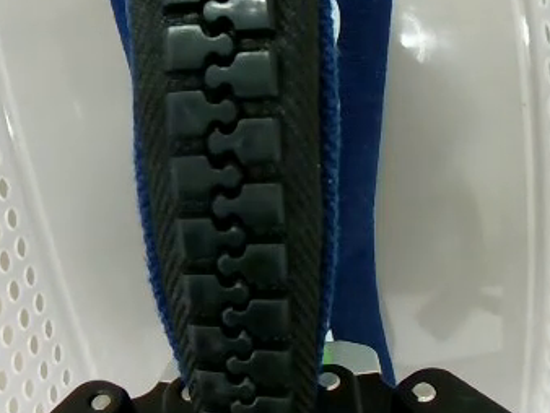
- the pouch @ [228, 163] z-depth: 6.4 cm
- the spot at pixel [38, 139] distance from lens: 20.1 cm
- nearer to lens (the spot at pixel [116, 28] / the spot at pixel [306, 199]): the spot at pixel [306, 199]
- closer to camera (the spot at pixel [4, 345] vs the spot at pixel [292, 277]): the spot at pixel [292, 277]
- depth of the spot at pixel [238, 205]: 6.6 cm
- depth at the spot at pixel [235, 369]: 7.3 cm
